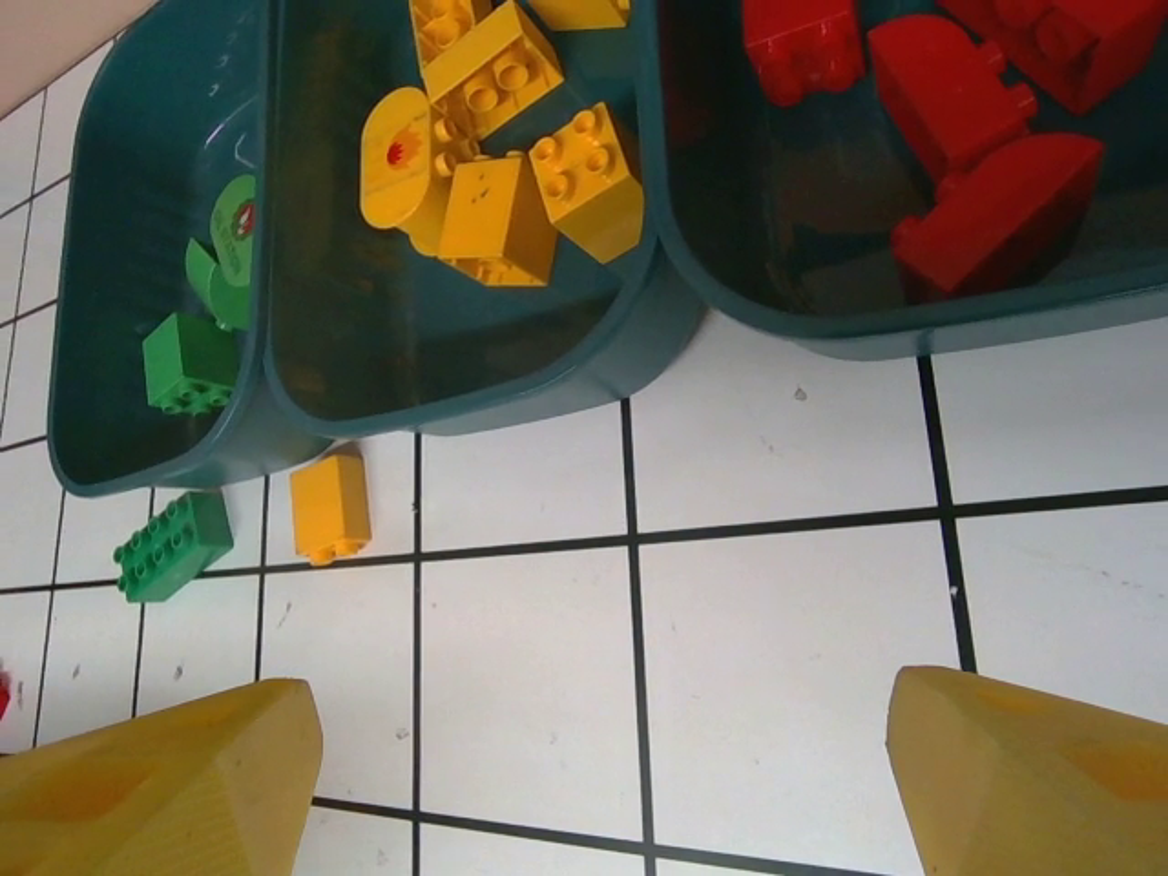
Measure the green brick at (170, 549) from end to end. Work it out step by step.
Real size ≈ 6.7 cm
Edges: (121, 588), (225, 506)
Size in pixels = sqrt((225 - 121)^2 + (588 - 506)^2) = 132 px
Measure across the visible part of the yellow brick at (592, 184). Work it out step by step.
Real size ≈ 4.9 cm
Edges: (571, 121), (616, 256)
Size in pixels = sqrt((616 - 571)^2 + (256 - 121)^2) = 142 px
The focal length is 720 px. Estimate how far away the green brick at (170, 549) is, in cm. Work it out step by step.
Distance from the camera = focal length * real size / size in pixels = 720 * 6.7 / 132 = 36.5 cm
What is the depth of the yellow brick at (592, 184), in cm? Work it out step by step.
Distance from the camera = focal length * real size / size in pixels = 720 * 4.9 / 142 = 24.8 cm
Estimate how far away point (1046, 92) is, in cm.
20.3
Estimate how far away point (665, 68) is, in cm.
19.8
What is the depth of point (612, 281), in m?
0.271
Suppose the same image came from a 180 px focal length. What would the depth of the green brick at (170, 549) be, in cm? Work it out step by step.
Distance from the camera = focal length * real size / size in pixels = 180 * 6.7 / 132 = 9.1 cm
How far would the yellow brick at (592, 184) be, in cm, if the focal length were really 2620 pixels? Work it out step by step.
Distance from the camera = focal length * real size / size in pixels = 2620 * 4.9 / 142 = 90.4 cm
